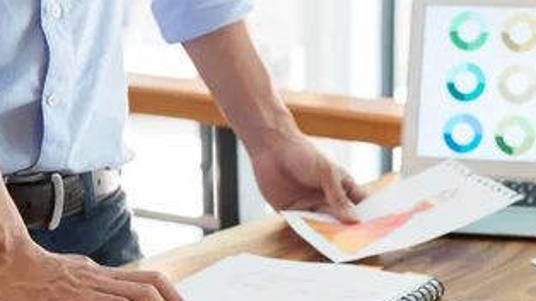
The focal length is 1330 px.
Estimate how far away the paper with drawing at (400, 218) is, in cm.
172.9
